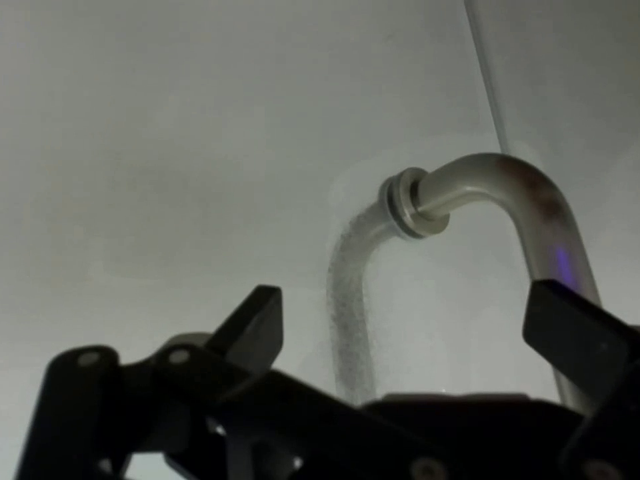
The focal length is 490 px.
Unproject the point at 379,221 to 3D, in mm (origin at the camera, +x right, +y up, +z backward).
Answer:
(27, 9, -226)

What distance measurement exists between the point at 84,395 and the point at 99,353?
0.01 meters

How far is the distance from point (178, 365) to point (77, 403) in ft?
0.08

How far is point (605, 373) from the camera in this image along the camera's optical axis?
0.10m

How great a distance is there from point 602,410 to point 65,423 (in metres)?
0.10

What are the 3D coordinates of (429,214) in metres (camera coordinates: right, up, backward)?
(0.047, 0.011, -0.211)

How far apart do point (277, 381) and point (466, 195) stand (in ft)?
0.42

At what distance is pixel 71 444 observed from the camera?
0.269 ft

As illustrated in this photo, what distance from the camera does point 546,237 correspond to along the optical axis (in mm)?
169

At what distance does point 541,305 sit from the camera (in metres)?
0.16

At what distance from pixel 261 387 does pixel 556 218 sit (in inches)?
4.91

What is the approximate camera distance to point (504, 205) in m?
0.18

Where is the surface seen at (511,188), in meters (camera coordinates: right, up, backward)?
(0.068, 0.019, -0.177)

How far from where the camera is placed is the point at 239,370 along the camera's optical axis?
0.10 meters

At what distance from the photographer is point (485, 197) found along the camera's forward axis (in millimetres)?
187

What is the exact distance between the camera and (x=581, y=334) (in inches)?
5.25

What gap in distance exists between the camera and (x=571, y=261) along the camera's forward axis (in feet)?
0.54
